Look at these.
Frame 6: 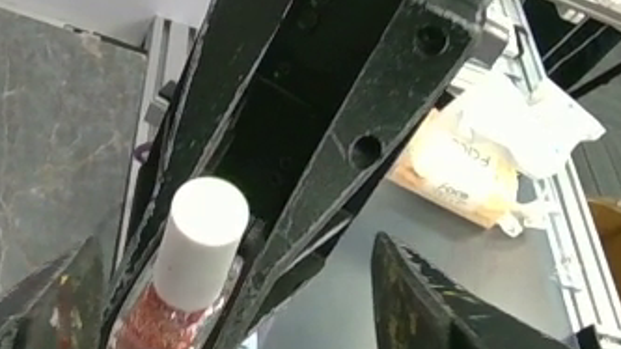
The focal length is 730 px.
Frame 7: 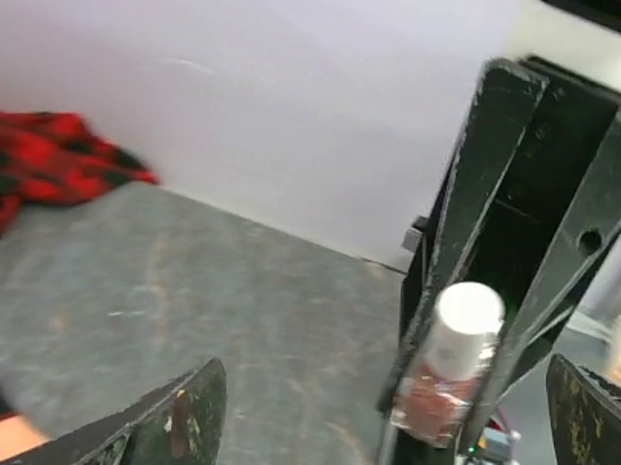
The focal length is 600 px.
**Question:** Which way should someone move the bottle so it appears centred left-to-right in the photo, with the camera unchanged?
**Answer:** Left.

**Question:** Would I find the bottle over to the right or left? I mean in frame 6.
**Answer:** Left.

